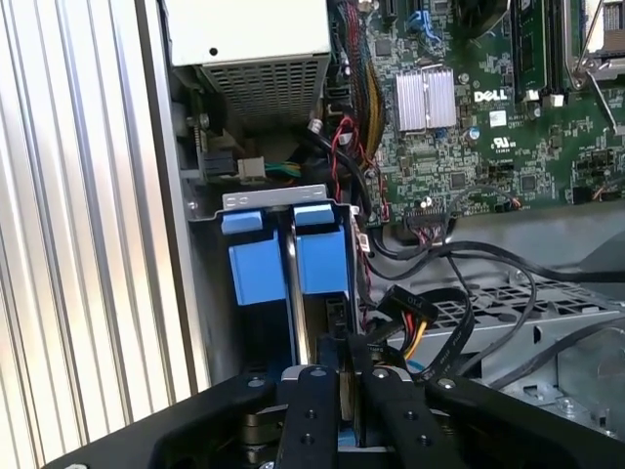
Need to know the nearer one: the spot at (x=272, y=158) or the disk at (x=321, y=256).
the disk at (x=321, y=256)
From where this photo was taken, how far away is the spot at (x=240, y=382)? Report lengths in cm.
Close to 11.0 cm.
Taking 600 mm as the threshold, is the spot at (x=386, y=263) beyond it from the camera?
No
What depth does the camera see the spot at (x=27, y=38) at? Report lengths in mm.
Somewhere near 297 mm.
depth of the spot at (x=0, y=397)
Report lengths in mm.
I'd estimate 327 mm.
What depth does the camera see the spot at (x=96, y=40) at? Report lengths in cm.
Roughly 30.0 cm from the viewpoint.
